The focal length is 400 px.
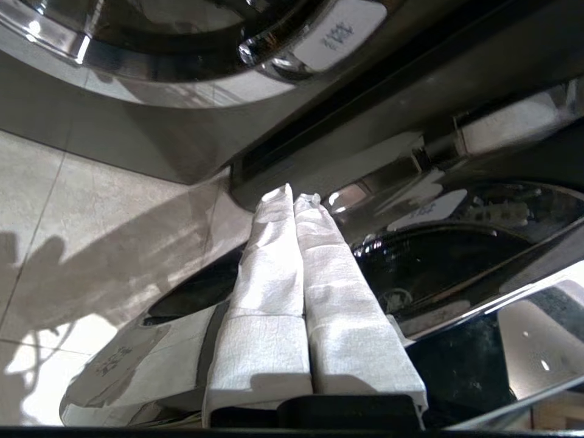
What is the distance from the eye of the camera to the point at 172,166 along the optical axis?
80.2 centimetres

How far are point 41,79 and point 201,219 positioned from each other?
1.469 feet

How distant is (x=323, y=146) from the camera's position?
2.294ft

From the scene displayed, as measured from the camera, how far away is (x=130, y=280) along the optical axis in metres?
0.79

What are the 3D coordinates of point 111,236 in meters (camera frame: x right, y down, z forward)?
(-0.372, 0.035, 0.781)

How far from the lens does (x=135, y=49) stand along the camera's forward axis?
454 millimetres

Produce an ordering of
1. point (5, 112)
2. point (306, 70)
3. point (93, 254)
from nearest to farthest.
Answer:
point (306, 70), point (5, 112), point (93, 254)

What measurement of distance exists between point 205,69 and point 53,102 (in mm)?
300

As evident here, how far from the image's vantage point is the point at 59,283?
2.320 feet

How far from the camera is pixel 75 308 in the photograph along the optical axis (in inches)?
28.15

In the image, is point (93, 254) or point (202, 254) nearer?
point (93, 254)

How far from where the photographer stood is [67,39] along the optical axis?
0.44 m

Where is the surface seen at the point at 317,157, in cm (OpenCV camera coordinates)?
(4.2, -11.2, 72.6)

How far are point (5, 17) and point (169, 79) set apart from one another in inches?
7.19

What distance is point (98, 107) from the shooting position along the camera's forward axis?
0.60 m

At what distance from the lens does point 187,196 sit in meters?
0.90

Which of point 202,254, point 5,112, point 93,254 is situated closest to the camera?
point 5,112

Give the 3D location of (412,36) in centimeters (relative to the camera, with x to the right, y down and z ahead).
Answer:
(13.7, -21.1, 47.3)

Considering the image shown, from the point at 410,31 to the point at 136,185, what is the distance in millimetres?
618

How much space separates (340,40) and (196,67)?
6.70 inches

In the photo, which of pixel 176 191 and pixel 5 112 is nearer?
pixel 5 112

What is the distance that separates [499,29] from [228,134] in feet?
1.32

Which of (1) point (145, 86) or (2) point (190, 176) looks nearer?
(1) point (145, 86)
